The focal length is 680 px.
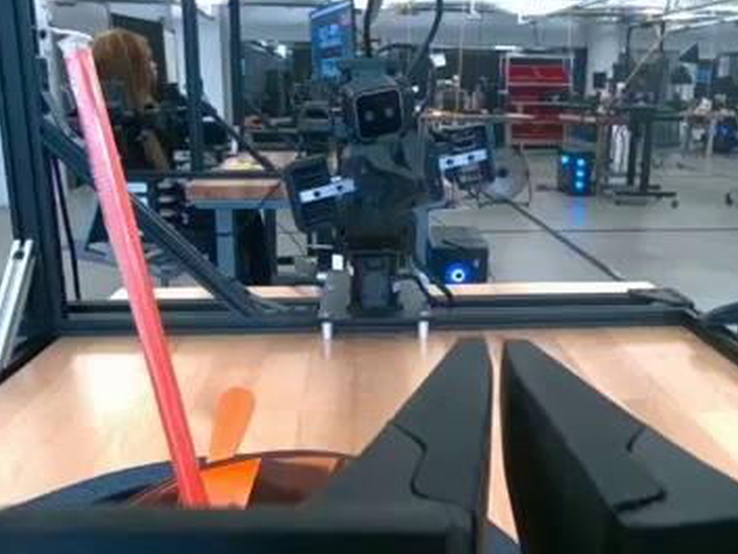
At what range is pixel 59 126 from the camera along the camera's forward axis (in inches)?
30.08

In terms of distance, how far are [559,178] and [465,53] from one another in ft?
4.12

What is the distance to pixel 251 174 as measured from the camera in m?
2.48

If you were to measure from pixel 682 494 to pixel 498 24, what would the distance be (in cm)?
550.3

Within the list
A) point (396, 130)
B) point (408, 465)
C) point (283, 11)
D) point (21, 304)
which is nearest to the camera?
point (408, 465)

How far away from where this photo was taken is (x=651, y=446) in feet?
0.22

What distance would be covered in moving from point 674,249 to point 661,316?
394.1 cm

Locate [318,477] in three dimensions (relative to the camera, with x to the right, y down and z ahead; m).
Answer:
(-0.037, 0.151, 0.520)

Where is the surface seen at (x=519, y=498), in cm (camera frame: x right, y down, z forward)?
(2.0, 3.0, 9.0)

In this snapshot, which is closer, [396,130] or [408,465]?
[408,465]

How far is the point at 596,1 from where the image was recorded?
501.3cm

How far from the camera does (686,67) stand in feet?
17.05

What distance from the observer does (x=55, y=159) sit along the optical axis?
0.78m

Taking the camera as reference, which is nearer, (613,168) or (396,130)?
(396,130)

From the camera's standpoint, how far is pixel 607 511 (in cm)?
5.9

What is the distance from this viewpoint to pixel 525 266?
3.80 metres

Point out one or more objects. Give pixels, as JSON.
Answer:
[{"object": "person", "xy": [128, 70]}]

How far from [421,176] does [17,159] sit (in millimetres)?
453
